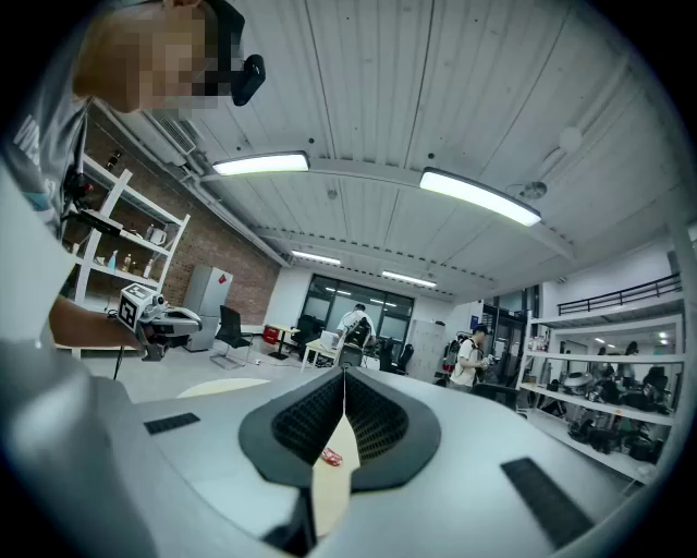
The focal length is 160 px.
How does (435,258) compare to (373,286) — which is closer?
(435,258)

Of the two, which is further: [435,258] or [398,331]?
[398,331]

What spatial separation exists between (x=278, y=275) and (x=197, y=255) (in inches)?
124.34

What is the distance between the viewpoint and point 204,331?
2.355 m

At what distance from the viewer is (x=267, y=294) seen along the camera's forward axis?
5174mm

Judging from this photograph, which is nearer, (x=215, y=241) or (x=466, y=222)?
(x=466, y=222)

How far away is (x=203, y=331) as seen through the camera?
2.328 m

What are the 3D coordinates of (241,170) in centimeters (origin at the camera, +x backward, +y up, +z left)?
(-143.8, 129.7, 115.1)

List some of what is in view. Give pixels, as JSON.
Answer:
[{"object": "red can", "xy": [332, 457]}]

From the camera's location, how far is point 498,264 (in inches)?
93.77

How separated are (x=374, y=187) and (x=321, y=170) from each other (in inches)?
26.99

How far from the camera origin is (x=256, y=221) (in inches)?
141.36

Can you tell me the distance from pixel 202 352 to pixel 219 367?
1.918 feet

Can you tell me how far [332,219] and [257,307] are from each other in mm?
3697

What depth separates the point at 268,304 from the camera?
17.625ft

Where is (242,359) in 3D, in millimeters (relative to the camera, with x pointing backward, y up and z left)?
(-2833, -1439, 2035)

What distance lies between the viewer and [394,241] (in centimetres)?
293.9

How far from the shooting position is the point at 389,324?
4935 millimetres
